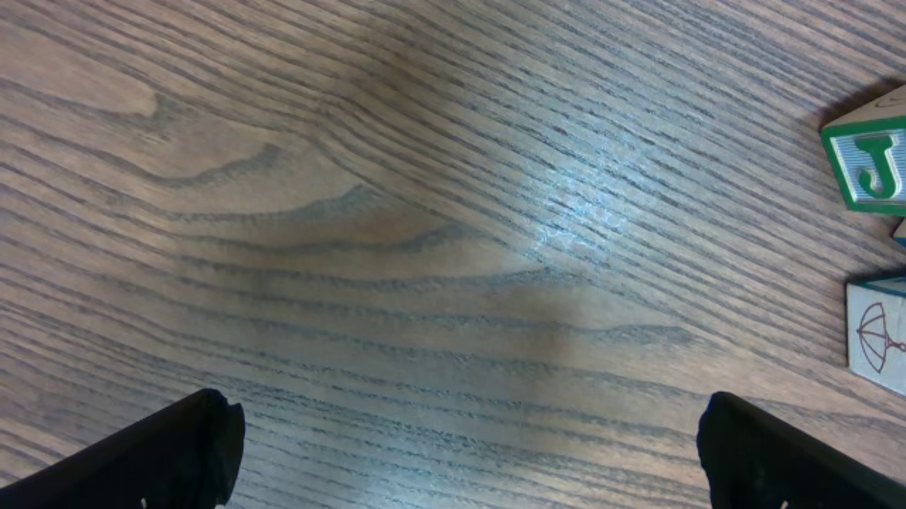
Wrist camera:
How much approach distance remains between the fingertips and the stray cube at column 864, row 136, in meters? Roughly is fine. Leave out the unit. 0.06
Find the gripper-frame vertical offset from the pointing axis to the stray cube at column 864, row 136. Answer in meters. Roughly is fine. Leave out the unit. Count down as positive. -0.05
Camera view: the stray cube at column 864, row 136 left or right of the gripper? right
